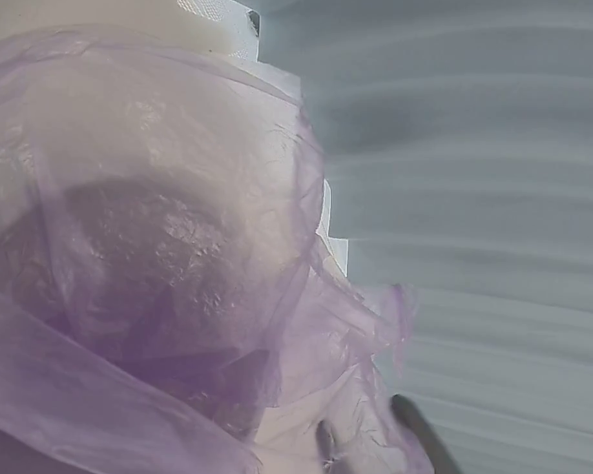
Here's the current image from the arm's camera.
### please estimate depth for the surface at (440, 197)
Approximately 75.6 centimetres.

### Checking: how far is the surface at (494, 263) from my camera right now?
Approximately 78.5 centimetres.

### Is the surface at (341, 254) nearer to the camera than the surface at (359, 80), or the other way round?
The surface at (359, 80).

